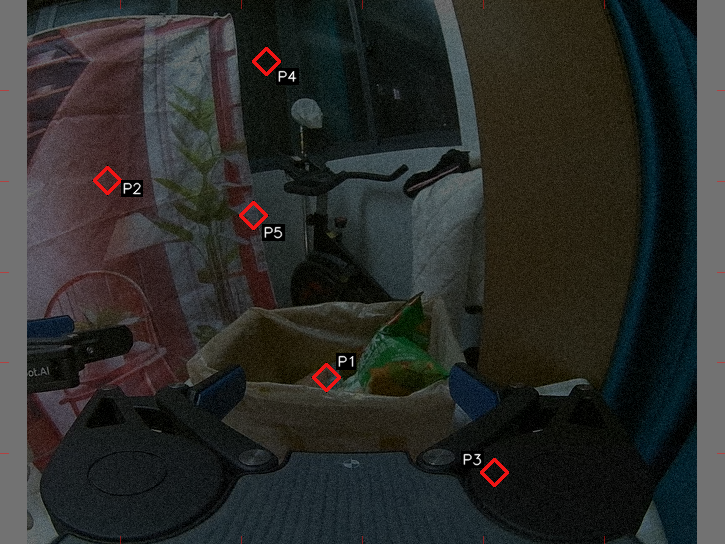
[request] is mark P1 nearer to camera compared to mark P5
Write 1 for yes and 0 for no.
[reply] 1
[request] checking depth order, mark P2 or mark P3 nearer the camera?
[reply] mark P3
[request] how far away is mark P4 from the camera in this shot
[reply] 155.0 cm
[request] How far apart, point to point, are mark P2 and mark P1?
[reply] 92.5 cm
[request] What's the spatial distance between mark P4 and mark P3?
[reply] 220.7 cm
